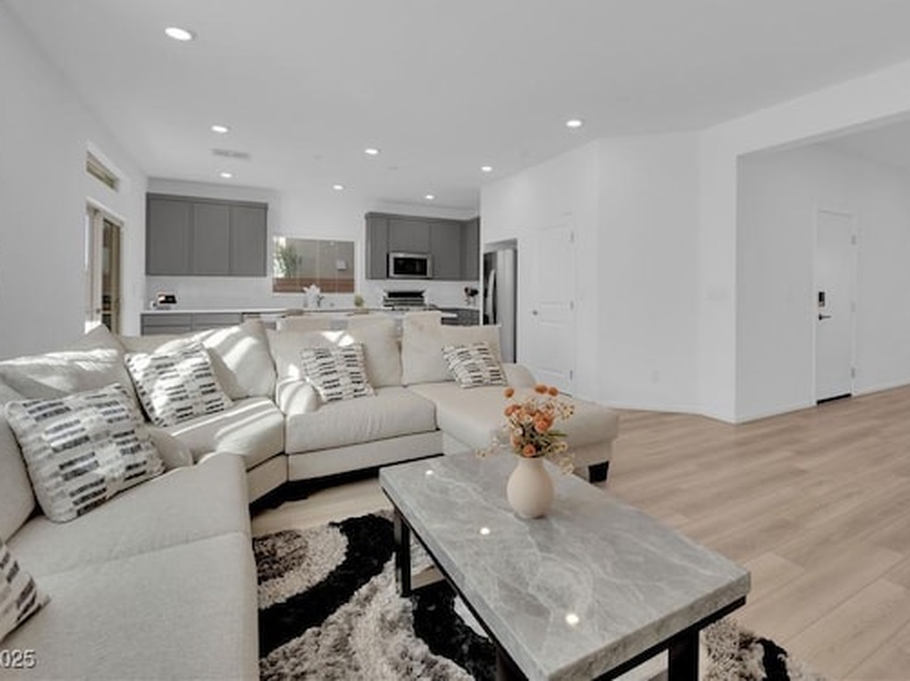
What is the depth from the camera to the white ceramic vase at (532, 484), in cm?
153.2
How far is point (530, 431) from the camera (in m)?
1.525
